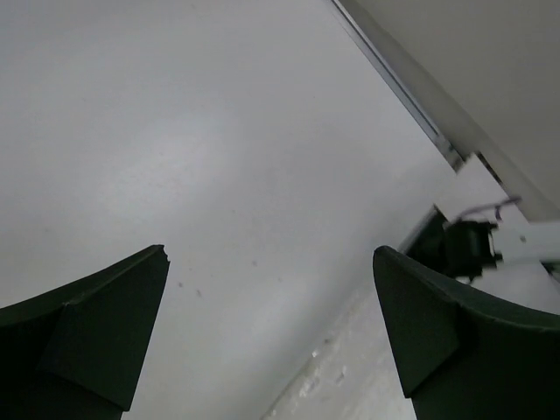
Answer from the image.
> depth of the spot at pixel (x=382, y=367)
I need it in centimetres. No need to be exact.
Close to 54 centimetres.
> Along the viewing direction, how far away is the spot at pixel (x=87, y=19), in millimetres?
I'd say 492 millimetres.
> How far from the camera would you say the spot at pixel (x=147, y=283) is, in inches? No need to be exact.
Roughly 5 inches.
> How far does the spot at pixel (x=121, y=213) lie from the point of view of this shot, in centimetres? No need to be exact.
Roughly 45 centimetres from the viewpoint.
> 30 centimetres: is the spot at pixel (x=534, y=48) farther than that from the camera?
yes
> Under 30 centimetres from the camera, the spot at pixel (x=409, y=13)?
no
